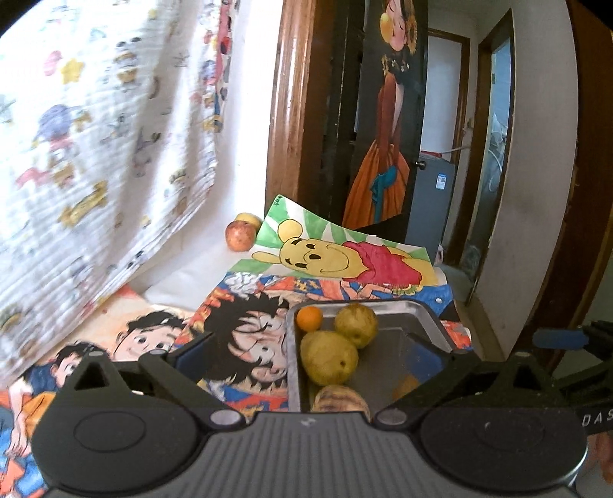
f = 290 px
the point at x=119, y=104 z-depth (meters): 0.226
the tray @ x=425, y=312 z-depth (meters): 0.373
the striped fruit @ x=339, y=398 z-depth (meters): 0.201
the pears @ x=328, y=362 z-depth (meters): 0.256
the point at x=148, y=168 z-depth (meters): 0.335
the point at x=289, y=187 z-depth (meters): 0.617
